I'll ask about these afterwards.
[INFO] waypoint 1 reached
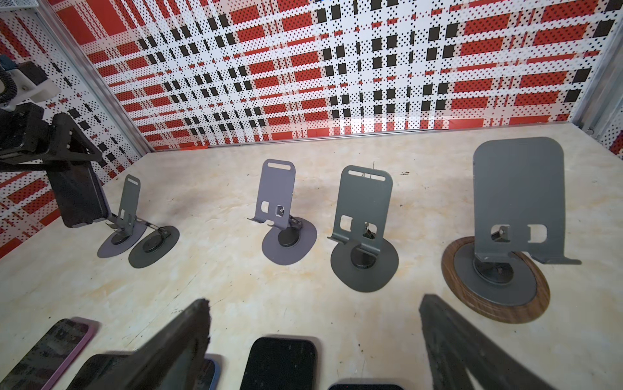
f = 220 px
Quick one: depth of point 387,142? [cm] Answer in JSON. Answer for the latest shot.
{"answer_cm": 48.7}
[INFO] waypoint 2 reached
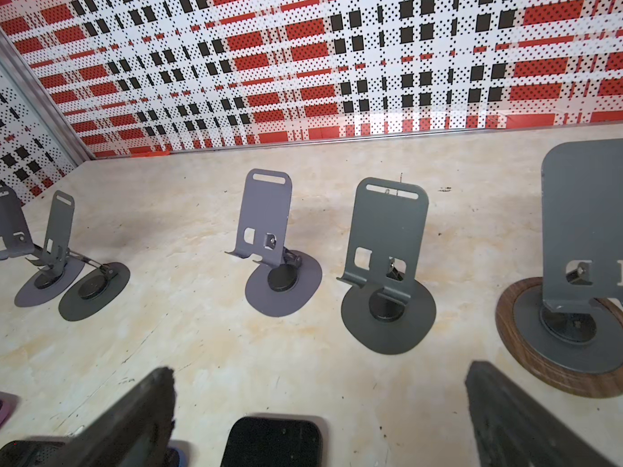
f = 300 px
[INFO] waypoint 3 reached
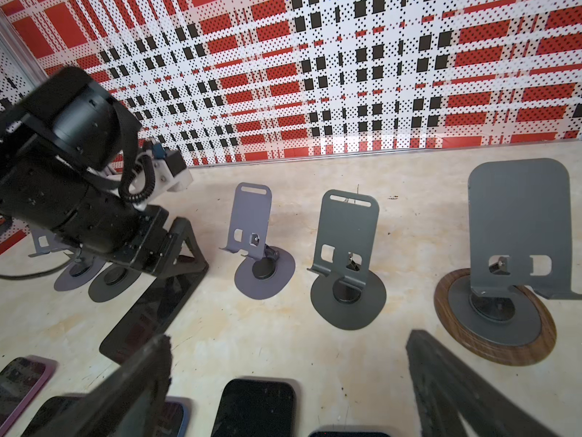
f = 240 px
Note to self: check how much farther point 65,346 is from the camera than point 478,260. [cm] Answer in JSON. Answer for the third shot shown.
{"answer_cm": 12.4}
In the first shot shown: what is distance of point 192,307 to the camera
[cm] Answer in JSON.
{"answer_cm": 8.5}
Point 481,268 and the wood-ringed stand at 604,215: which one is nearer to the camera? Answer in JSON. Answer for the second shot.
{"answer": "wood-ringed stand at 604,215"}
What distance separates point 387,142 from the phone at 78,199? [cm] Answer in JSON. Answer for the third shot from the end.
{"answer_cm": 58.5}
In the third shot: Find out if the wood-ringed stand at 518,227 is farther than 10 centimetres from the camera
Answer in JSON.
{"answer": true}
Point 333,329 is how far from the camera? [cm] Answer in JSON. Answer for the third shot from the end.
{"answer_cm": 23.5}
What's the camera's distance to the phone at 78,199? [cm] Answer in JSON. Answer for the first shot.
{"answer_cm": 37.0}
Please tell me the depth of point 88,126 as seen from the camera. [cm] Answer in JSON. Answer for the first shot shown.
{"answer_cm": 65.1}
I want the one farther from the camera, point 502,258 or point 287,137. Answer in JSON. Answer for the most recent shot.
{"answer": "point 287,137"}
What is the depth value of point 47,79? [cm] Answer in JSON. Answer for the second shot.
{"answer_cm": 67.9}
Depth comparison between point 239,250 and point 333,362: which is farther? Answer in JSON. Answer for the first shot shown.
{"answer": "point 239,250"}
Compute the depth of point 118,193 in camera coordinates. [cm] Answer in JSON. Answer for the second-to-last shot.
{"answer_cm": 58.8}
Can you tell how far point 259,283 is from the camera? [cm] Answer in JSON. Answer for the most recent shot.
{"answer_cm": 33.1}
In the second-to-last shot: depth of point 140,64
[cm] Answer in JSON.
{"answer_cm": 60.7}
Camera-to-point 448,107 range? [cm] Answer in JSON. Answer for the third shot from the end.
{"answer_cm": 50.0}
